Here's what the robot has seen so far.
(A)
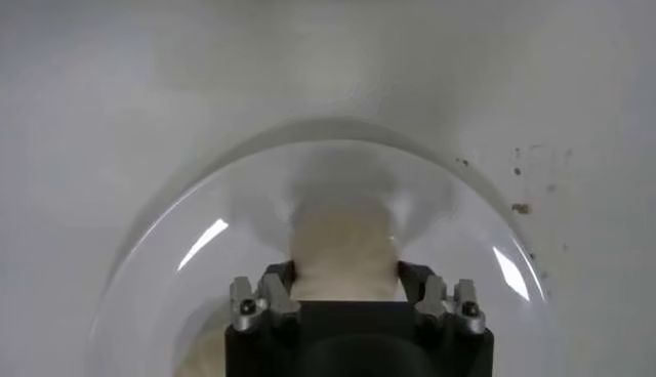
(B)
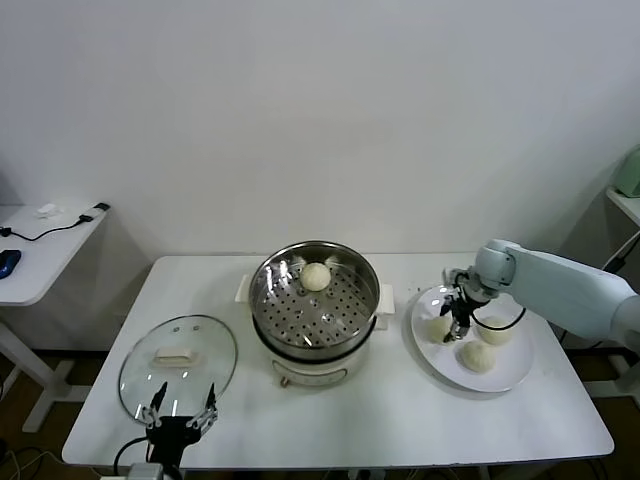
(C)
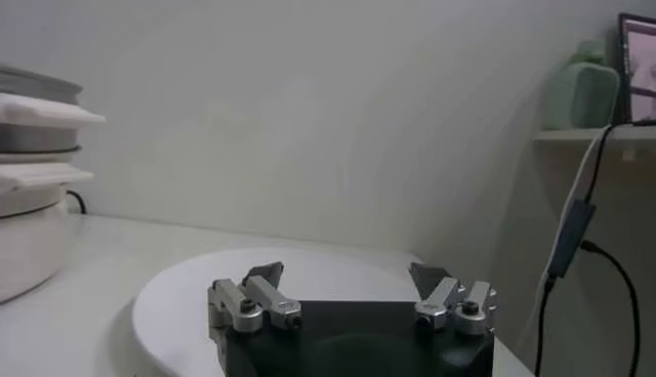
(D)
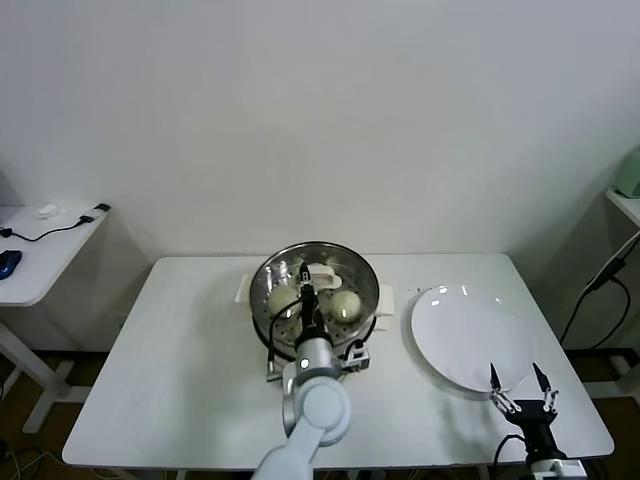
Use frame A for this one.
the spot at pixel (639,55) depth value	27.6 cm.
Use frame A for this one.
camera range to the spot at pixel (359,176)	22.8 cm.
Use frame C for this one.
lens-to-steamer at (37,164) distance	31.1 cm.
